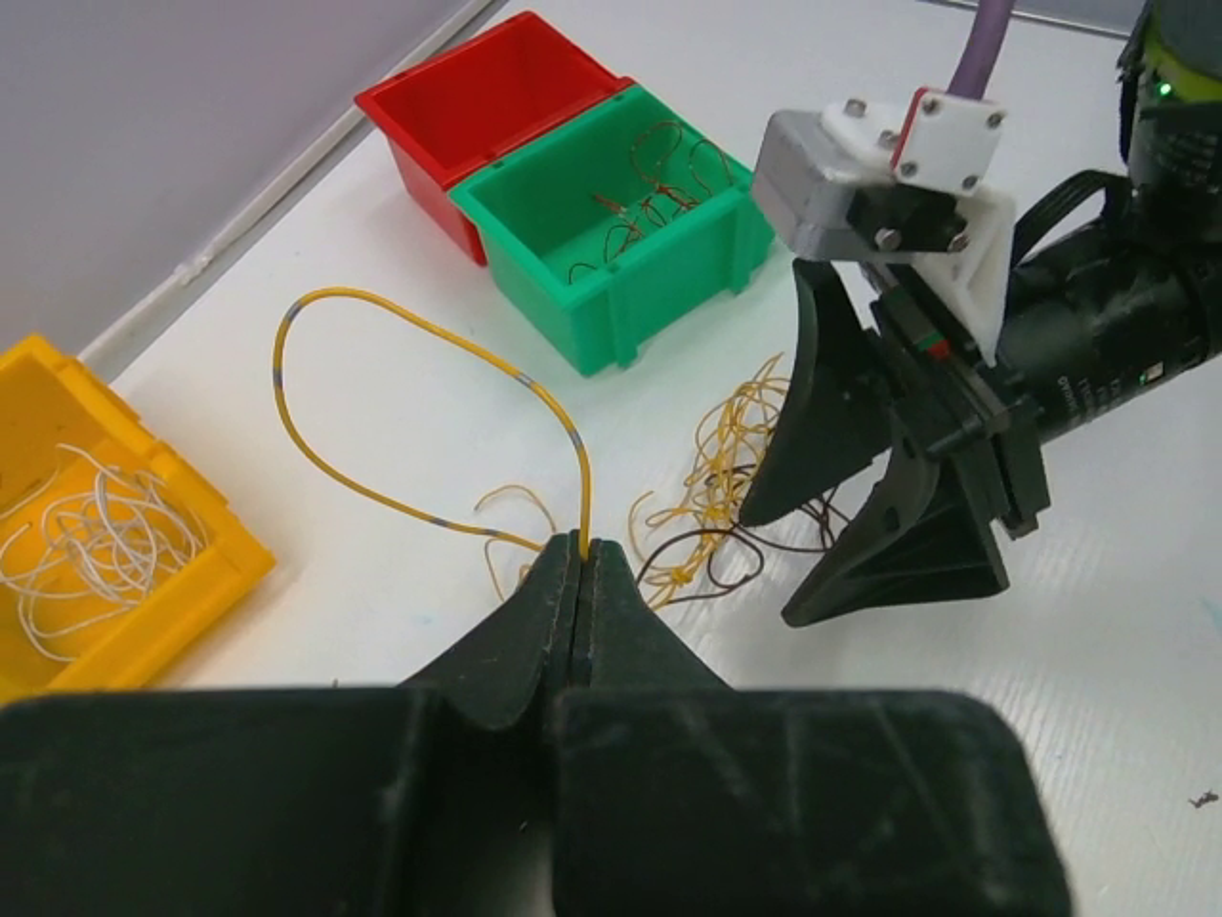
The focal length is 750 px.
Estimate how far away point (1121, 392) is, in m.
0.221
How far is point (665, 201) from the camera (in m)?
0.495
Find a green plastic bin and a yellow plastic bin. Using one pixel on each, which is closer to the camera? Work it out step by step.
Green plastic bin: pixel (541, 205), depth: about 46.4 cm
Yellow plastic bin: pixel (52, 402), depth: about 41.0 cm
Depths: 41.0 < 46.4
Closer to the camera: yellow plastic bin
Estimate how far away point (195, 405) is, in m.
0.462
